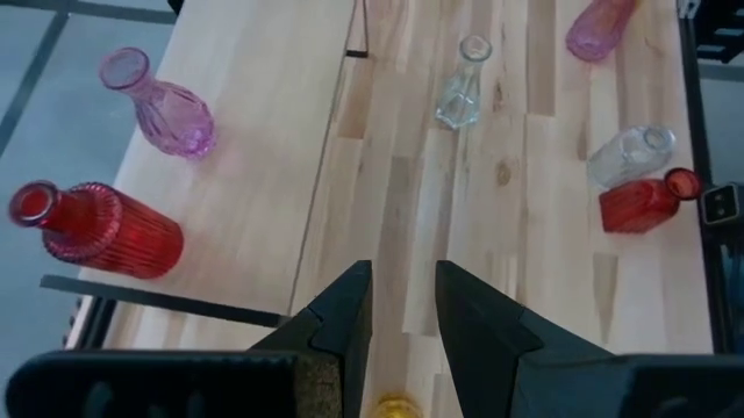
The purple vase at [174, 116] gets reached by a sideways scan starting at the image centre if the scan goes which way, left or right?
Left
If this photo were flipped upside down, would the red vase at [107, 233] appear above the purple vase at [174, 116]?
Yes
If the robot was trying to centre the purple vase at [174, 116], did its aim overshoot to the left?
No
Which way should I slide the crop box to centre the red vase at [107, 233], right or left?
Left
